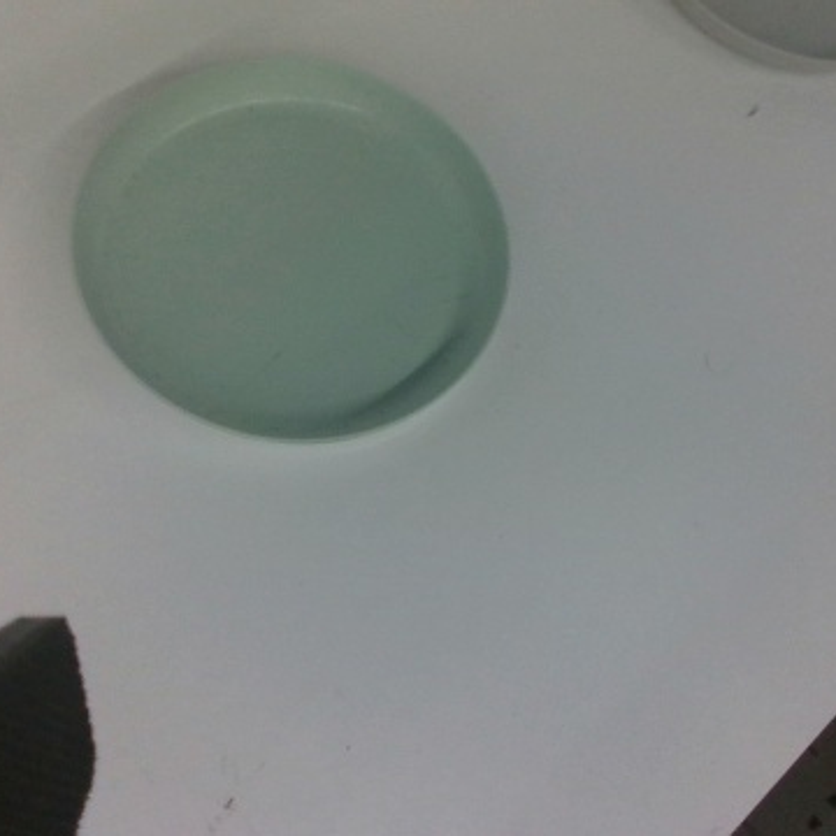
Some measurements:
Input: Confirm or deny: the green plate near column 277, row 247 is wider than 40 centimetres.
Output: No.
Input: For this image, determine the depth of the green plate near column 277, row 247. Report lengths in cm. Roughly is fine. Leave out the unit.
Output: 47
